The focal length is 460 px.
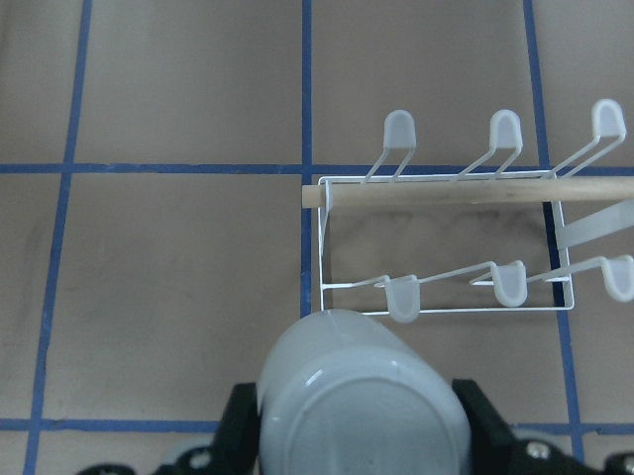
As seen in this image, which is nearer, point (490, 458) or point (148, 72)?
point (490, 458)

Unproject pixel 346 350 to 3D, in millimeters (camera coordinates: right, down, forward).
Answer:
(8, 34, 137)

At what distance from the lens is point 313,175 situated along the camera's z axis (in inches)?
17.94

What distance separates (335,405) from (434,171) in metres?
0.36

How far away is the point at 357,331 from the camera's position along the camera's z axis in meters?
0.16

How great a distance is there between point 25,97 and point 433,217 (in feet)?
1.42

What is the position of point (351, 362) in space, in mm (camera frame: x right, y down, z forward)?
(9, 36, 133)

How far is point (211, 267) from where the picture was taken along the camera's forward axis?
1.431 ft

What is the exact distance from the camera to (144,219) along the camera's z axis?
446 mm

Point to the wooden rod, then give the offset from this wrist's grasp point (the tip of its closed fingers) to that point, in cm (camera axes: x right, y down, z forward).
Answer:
[446,191], offset (6.2, -8.4, 10.8)

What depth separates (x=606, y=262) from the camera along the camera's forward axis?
281 mm

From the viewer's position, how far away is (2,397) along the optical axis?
1.348ft

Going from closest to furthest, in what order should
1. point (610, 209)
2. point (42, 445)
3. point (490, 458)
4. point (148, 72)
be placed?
point (490, 458) → point (610, 209) → point (42, 445) → point (148, 72)

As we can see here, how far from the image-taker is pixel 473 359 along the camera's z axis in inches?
16.49

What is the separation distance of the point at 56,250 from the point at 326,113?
295 mm

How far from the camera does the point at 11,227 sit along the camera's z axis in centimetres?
44.4

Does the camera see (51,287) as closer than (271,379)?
No

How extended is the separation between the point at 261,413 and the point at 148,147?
384mm
